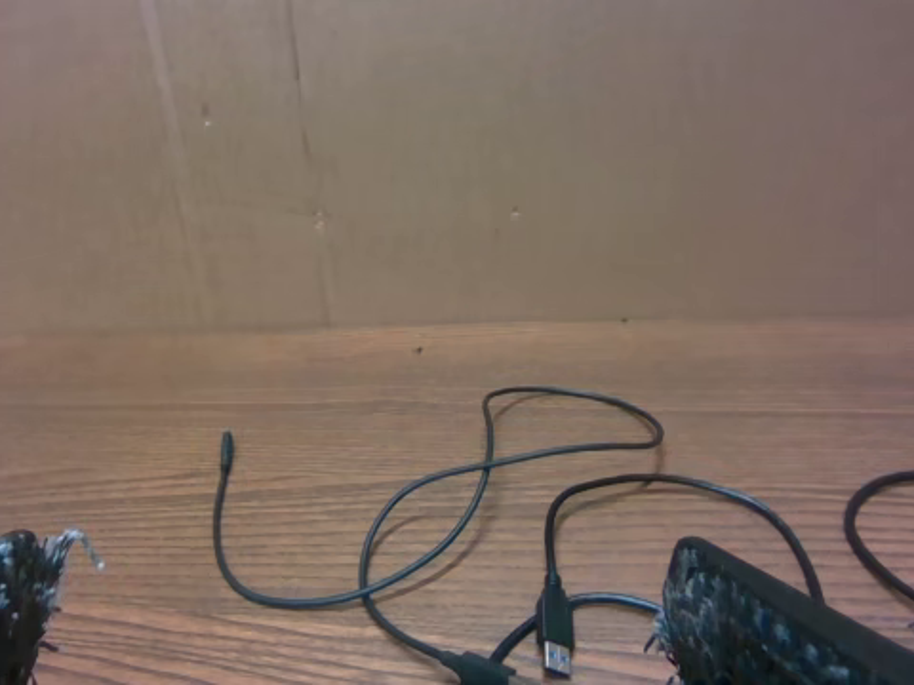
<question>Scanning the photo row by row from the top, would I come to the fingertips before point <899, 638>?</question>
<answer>yes</answer>
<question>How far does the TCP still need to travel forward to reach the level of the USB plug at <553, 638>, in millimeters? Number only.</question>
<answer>128</answer>
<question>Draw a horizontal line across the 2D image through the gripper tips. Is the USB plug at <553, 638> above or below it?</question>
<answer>below</answer>
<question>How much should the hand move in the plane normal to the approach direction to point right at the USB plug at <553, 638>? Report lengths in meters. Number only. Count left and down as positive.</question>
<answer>-0.084, 0.170</answer>
